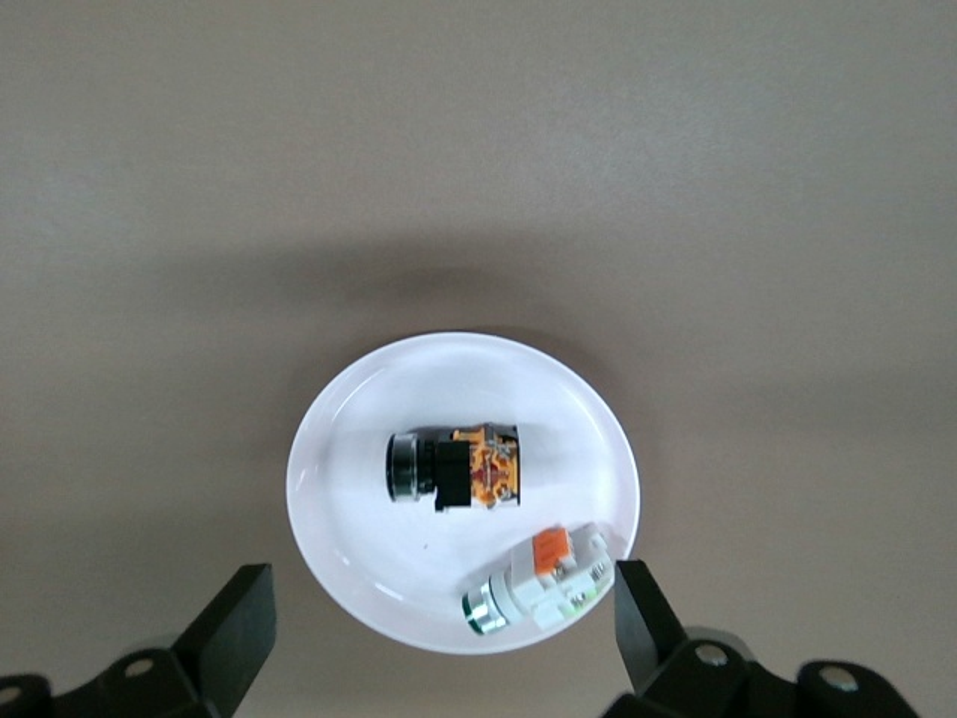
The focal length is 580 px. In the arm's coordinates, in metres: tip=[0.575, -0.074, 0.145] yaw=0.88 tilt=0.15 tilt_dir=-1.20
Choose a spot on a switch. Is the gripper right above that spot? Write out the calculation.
Switch: pixel (456, 467)
Where the gripper would land: (478, 408)
Error right in the picture ~ -0.009 m
Error up in the picture ~ -0.020 m
Picture right, in the arm's axes = (cos(yaw), sin(yaw)) = (cos(0.88), sin(0.88)) = (0.637, 0.771)
Picture up, in the arm's axes = (-sin(yaw), cos(yaw)) = (-0.771, 0.637)
Move = error right * picture right + error up * picture up = -0.009 * (0.637, 0.771) + (-0.020) * (-0.771, 0.637) = (0.010, -0.020) m
New position = tip + move = (0.575, -0.074) + (0.010, -0.020) = (0.585, -0.094) m
Length of the move = sqrt(0.010**2 + (-0.020)**2) = 0.022 m
Lined up (within 0.02 m)? 0.022 >= 0.02, so no
